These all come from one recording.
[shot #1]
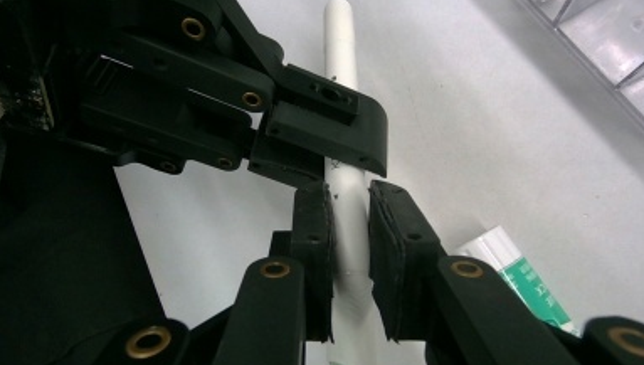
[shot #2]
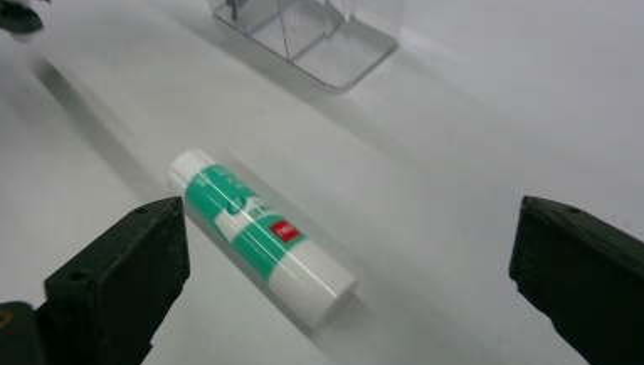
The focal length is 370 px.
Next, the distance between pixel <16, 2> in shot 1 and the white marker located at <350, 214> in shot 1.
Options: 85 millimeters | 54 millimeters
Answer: 85 millimeters
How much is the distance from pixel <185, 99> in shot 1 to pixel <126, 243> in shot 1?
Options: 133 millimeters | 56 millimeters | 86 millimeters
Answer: 133 millimeters
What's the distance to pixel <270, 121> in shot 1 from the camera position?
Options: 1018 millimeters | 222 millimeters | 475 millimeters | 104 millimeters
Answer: 104 millimeters
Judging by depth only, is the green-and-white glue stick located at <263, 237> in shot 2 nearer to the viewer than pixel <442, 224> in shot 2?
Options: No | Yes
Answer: Yes
